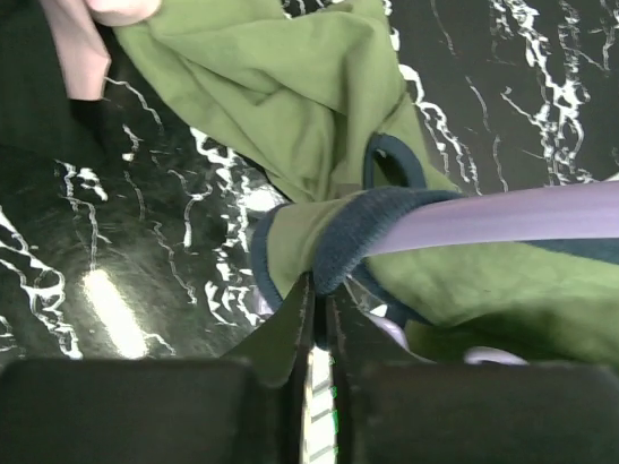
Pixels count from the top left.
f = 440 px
[request] Please identify which of pixel (156, 228) and pixel (598, 191) is nearest the camera.
[reply] pixel (598, 191)
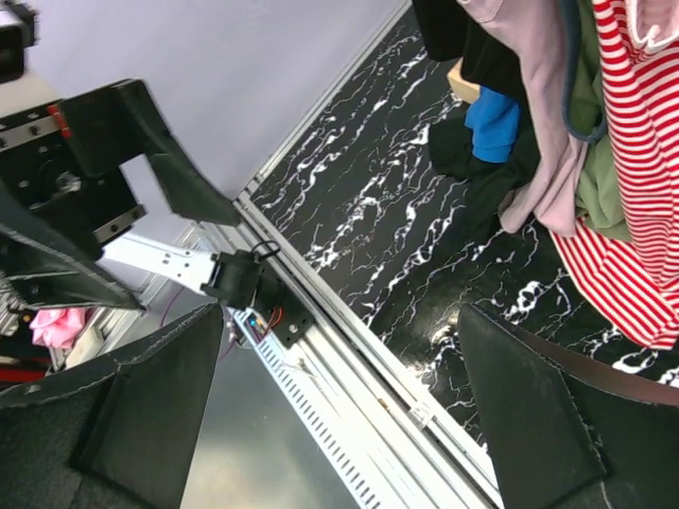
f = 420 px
[request] Please identify which of pixel (96, 386) and pixel (223, 83) is nearest the camera.
[reply] pixel (96, 386)
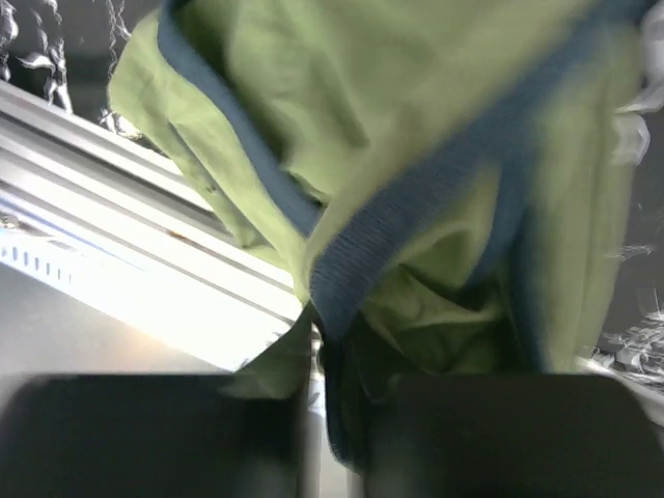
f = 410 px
[request] Please identify which of pixel (353, 304) and pixel (423, 38) is nearest the camera.
[reply] pixel (353, 304)
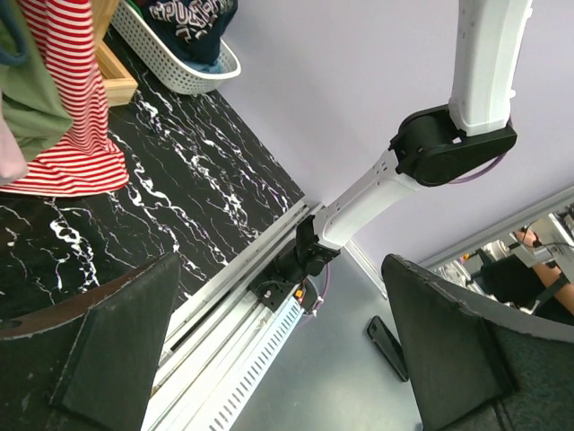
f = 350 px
[request] Please identify which of pixel (486, 259) and pixel (312, 357) is nearest the camera.
[reply] pixel (312, 357)
